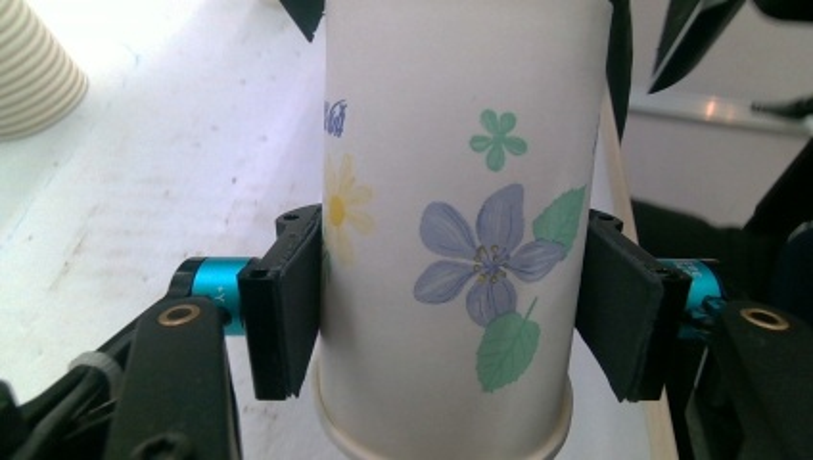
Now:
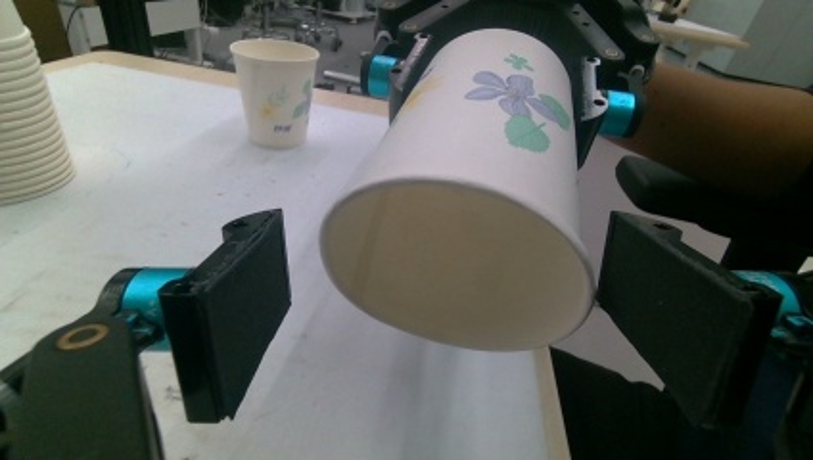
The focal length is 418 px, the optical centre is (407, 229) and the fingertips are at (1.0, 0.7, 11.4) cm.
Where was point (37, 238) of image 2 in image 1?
[78, 168]
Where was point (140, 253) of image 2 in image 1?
[180, 172]
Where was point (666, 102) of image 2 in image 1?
out of view
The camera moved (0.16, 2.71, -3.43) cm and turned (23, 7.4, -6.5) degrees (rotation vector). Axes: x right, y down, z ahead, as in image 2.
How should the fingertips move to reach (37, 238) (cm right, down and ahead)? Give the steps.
Match in image 1: (78, 168)
Lens distortion: small
Corrected for the turn = (78, 168) rotated by (-23, -7.4, 6.5) degrees = (-21, 296)
Shift in x = -21 − 37 = -58 px
Pixels from centre = -21 − 407 = -428 px
Depth = (focal length × move right − pixels from centre × move ahead) ÷ shift = (418 × 0.16 − (-428) × (-3.43)) ÷ (-58) = (66.88 − 1468.04) ÷ (-58) = -1401.16 ÷ (-58) = 24.2 cm
Right of the camera ≈ -21.7 cm
Down from the camera ≈ 0.5 cm
From the fingertips = (right, down, depth) − fingertips = (-21.7, 0.5, 24.2) − (1.0, 0.7, 11.4) = (-22.7, -0.2, 12.8) cm
If I closed now, would that point be between the fingertips? no
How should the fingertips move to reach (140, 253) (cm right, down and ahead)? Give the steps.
Match in image 1: (180, 172)
Lens distortion: small
Corrected for the turn = (180, 172) rotated by (-23, -7.4, 6.5) degrees = (99, 313)
Shift in y = 313 − 253 = 60 px
Pixels from centre = 313 − 229 = 84 px
Depth = (focal length × move down − pixels from centre × move ahead) ÷ shift = (418 × 2.71 − 84 × (-3.43)) ÷ 60 = (1132.78 − (-288.12)) ÷ 60 = 1420.9 ÷ 60 = 23.7 cm
Right of the camera ≈ -15.3 cm
Down from the camera ≈ 1.4 cm
From the fingertips = (right, down, depth) − fingertips = (-15.3, 1.4, 23.7) − (1.0, 0.7, 11.4) = (-16.3, 0.7, 12.3) cm
If I closed now, would that point be between the fingertips? no
